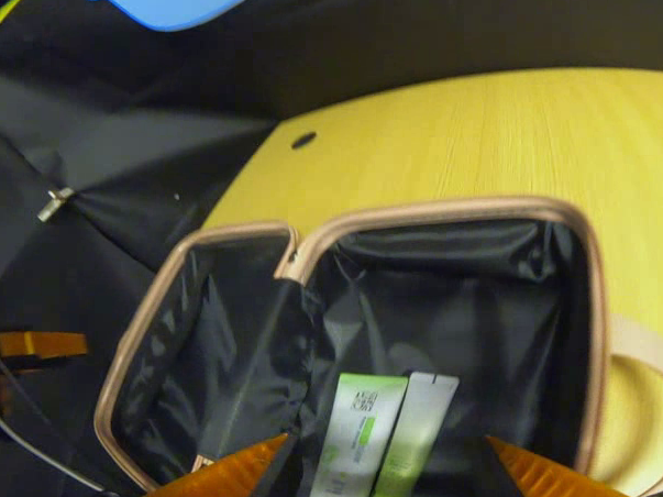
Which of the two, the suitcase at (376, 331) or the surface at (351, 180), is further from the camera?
That would be the surface at (351, 180).
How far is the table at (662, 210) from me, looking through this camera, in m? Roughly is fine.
Close to 0.21 m.
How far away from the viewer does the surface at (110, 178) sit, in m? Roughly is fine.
About 0.62 m.
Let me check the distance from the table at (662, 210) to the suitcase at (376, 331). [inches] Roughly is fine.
Best guess: 11 in.
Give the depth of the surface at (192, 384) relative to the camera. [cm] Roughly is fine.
Roughly 30 cm from the viewpoint.
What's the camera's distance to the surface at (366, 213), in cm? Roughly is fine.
Depth: 29 cm.
